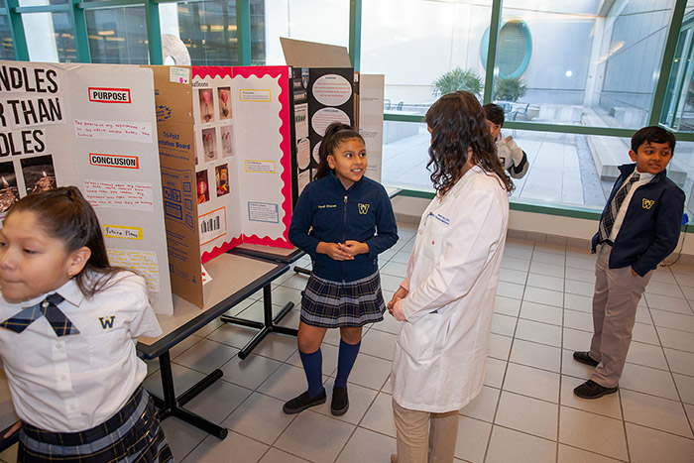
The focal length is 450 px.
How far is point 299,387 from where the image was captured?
103 inches

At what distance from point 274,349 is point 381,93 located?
242 cm

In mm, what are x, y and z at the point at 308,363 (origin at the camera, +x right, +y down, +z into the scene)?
(-194, 671, 2293)

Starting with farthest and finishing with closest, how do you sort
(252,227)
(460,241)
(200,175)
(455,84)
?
(455,84) → (252,227) → (200,175) → (460,241)

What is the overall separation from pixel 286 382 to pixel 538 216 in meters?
3.71

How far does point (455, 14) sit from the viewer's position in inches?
213

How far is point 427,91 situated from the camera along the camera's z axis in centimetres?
576

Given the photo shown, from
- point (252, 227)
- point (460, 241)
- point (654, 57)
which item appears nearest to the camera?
point (460, 241)

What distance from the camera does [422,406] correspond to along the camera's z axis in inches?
61.7

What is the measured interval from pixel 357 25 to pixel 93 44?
4917 millimetres

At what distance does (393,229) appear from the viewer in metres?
2.21

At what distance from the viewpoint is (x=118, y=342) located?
3.94 feet

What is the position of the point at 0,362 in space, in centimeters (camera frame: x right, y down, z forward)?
(-100, 38, 130)

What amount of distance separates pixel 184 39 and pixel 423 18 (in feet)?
12.3

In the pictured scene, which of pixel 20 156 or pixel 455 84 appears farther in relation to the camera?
pixel 455 84

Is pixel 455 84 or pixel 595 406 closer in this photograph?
pixel 595 406

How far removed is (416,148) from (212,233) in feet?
13.5

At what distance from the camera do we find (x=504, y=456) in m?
2.14

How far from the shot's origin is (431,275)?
1.44 meters

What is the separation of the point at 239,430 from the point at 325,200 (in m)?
1.24

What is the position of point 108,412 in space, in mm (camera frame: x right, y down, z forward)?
(-643, 489, 1216)

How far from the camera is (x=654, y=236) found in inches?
90.3

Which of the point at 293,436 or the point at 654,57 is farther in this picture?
the point at 654,57
